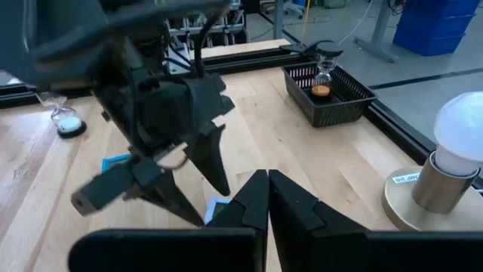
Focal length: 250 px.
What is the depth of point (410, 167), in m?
0.313
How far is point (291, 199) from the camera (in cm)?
7.5
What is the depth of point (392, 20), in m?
3.097
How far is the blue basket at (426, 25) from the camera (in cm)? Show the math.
Actual size ≈ 18.9 cm
Opposite edges: (434, 37), (436, 17)
Size in the image = √((436 − 434)² + (37 − 17)²) = 20 px
Depth = focal length × actual size ÷ size in the image = 250 × 18.9 ÷ 20 = 236.2 cm
